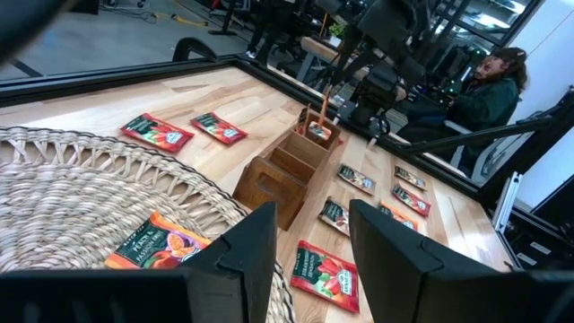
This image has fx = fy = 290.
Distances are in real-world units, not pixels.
Query: How long would a straight line from pixel [239, 206] to pixel [396, 58] be?
Result: 29.3 centimeters
Query: In this image, which is closer: pixel [239, 206] or pixel [519, 181]?
Result: pixel [239, 206]
Query: Quick check: how far is pixel [318, 253] from pixel [543, 31]?
Result: 385.9 centimeters
Query: What's the distance to pixel [396, 58] from the camera position?
Result: 40.2 centimeters
Query: How far off is pixel [425, 253] from whoever took this picture?
Result: 6.6 centimeters
